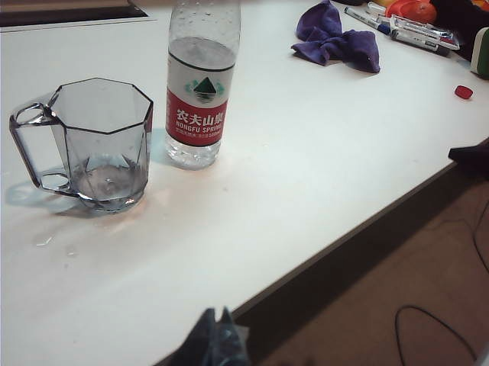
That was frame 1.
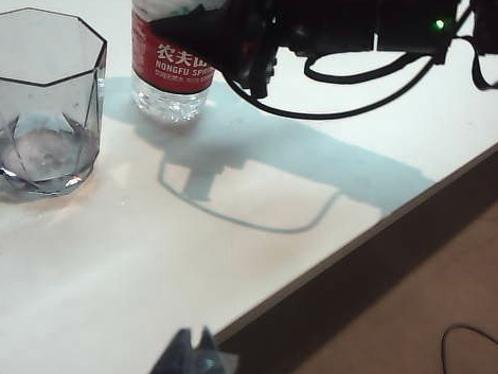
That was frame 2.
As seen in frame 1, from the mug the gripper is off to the right.
